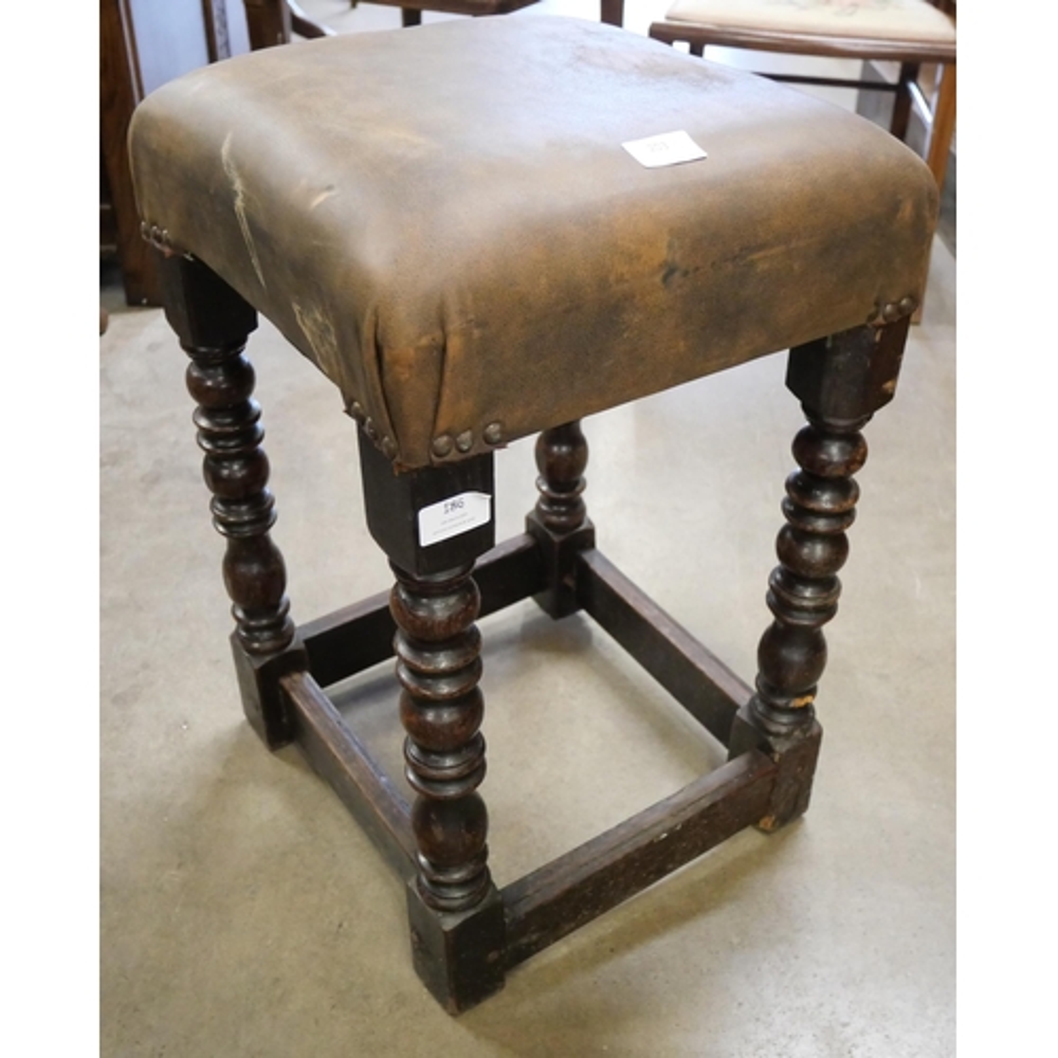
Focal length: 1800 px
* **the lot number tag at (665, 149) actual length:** 4.0cm
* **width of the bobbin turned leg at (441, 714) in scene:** 4.6cm
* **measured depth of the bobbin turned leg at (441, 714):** 101.8cm
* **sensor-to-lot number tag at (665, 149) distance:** 94.1cm
